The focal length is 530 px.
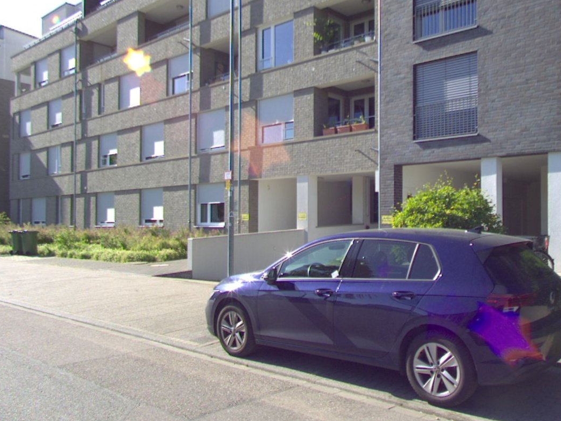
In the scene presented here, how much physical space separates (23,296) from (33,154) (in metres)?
26.8

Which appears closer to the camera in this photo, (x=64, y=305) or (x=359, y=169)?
(x=64, y=305)

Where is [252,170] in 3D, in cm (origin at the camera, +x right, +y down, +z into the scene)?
(-110, -153, 2118)

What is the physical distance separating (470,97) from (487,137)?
1259mm

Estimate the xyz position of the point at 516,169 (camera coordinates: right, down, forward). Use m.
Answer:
(8.30, -1.40, 18.28)

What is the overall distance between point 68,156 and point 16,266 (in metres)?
13.4

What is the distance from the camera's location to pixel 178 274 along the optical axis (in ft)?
51.6

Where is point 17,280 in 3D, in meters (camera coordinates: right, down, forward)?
(-7.36, 1.91, 15.44)

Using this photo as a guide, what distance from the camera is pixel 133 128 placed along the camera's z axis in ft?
89.6

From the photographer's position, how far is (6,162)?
149ft

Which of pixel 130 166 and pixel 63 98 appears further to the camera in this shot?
pixel 63 98

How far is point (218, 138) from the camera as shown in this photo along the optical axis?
904 inches

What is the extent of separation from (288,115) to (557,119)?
9.80 m

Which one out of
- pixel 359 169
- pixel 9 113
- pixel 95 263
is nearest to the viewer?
pixel 359 169

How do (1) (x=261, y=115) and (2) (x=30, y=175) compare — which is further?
(2) (x=30, y=175)

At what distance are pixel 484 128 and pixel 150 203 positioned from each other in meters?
17.3

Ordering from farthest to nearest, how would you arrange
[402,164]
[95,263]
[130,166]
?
[130,166], [95,263], [402,164]

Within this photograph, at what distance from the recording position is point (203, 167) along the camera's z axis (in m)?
23.3

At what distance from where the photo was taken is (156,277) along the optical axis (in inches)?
596

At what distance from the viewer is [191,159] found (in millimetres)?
23880

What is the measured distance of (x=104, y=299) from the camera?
1126 centimetres

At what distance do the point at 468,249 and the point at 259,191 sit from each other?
57.6ft

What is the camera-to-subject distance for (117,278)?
1517 cm
